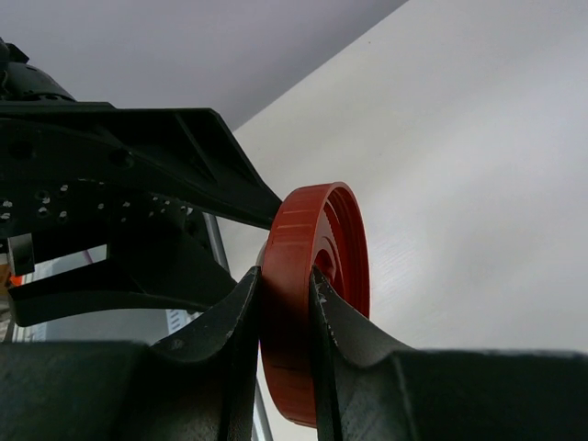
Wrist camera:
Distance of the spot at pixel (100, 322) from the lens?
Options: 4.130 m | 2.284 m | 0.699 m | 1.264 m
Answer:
0.699 m
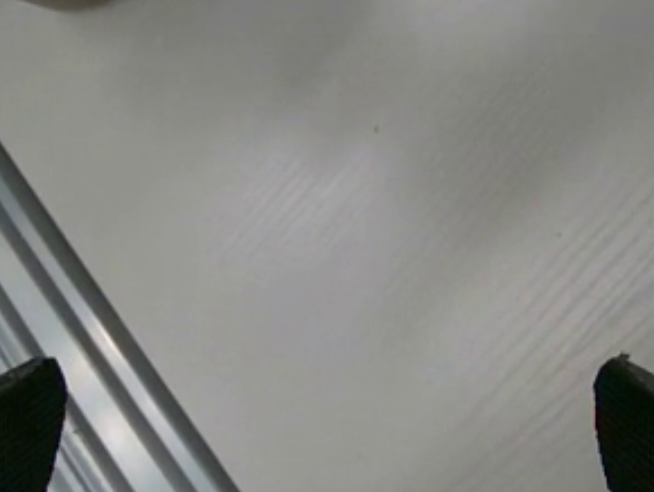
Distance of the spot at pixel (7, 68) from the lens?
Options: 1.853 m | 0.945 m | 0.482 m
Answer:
0.482 m
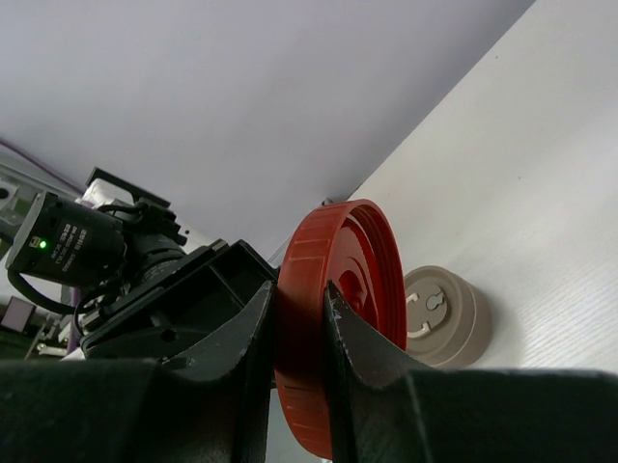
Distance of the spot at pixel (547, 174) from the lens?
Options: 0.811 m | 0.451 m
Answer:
0.451 m
